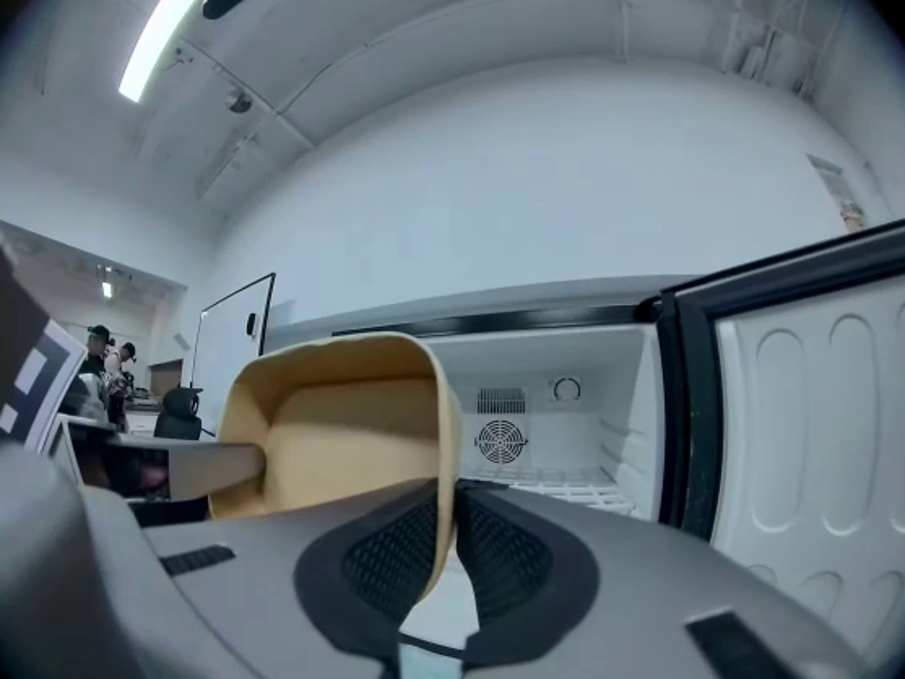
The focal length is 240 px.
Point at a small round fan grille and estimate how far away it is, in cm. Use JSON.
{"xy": [499, 441], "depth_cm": 43.9}
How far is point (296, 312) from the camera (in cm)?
114.8
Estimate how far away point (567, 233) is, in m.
0.735
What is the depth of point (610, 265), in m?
0.673
